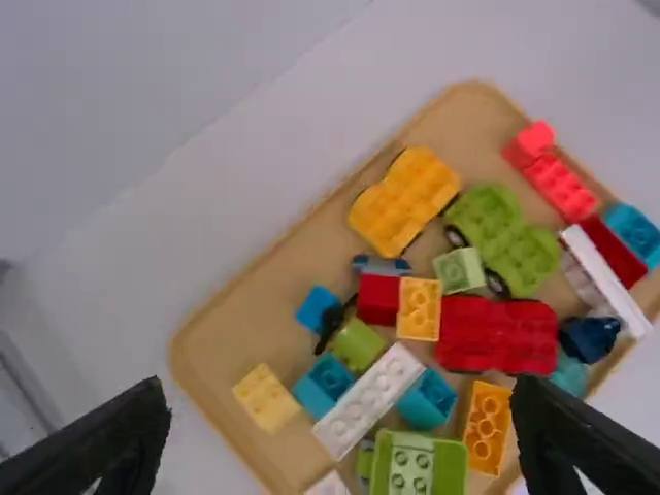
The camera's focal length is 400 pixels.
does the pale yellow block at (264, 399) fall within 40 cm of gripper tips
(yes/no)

yes

